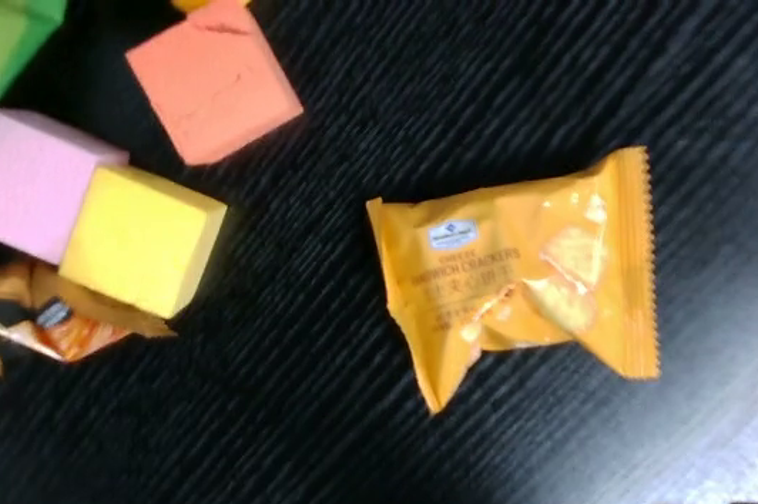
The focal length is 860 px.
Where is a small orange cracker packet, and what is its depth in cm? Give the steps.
Pixel: (516, 278)
Endpoints: (391, 313), (652, 260)
Size in pixels = sqrt((652 - 391)^2 + (313 - 260)^2) = 266 px
Physical size ≈ 8.1 cm
Depth = focal length * physical size / size in pixels = 860 * 8.1 / 266 = 26.2 cm
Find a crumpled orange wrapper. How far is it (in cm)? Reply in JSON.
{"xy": [9, 321], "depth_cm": 26.9}
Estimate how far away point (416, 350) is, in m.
0.271
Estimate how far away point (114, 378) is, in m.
0.299
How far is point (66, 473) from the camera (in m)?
0.308
